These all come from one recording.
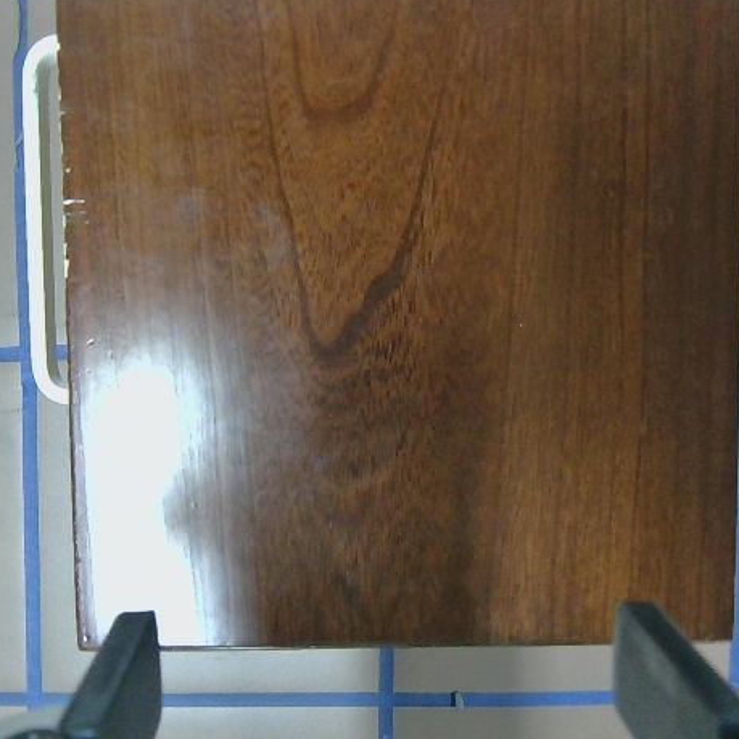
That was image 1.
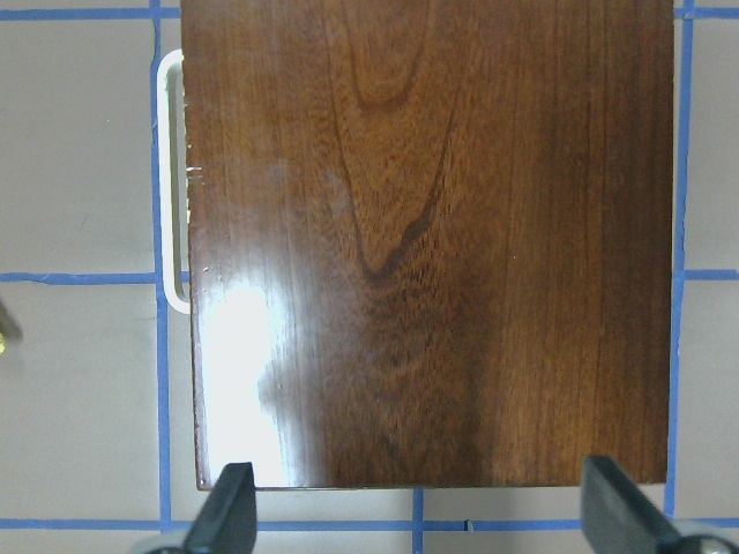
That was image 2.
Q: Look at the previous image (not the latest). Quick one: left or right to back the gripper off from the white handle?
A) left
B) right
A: B
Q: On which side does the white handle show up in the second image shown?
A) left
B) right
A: A
